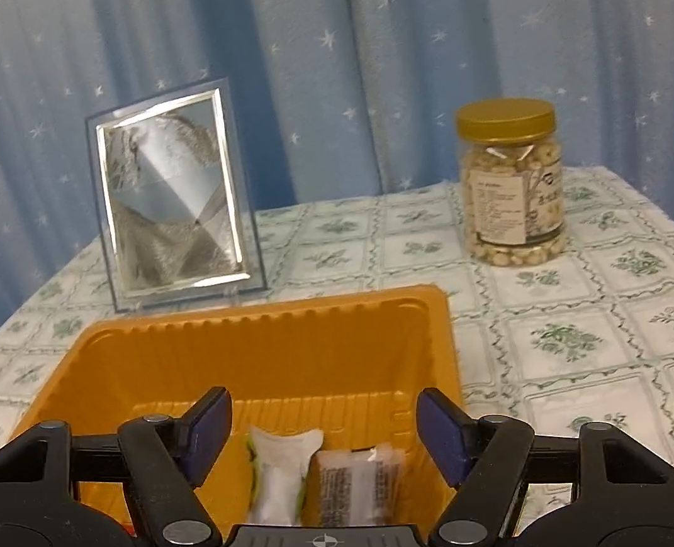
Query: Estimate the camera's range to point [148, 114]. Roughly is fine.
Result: roughly 44 cm
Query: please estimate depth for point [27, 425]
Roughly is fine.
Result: roughly 25 cm
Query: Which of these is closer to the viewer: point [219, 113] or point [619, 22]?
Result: point [219, 113]
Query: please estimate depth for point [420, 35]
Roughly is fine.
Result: roughly 61 cm
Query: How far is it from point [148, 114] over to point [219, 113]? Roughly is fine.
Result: roughly 8 cm
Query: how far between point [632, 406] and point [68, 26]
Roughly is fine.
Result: roughly 86 cm
